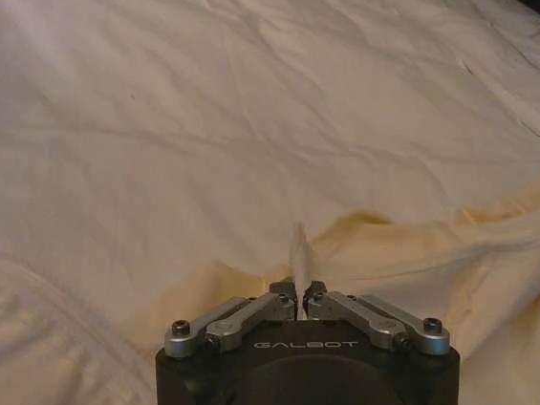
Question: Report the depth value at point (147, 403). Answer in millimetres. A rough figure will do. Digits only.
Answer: 186

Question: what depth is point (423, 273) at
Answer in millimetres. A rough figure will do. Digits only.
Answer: 259

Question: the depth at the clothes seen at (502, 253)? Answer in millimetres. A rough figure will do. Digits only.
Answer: 269

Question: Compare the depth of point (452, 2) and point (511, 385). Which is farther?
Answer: point (452, 2)

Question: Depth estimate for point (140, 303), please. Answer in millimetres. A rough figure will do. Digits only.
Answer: 222

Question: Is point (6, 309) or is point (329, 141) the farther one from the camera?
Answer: point (329, 141)

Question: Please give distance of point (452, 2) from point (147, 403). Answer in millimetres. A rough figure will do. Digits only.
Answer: 1381

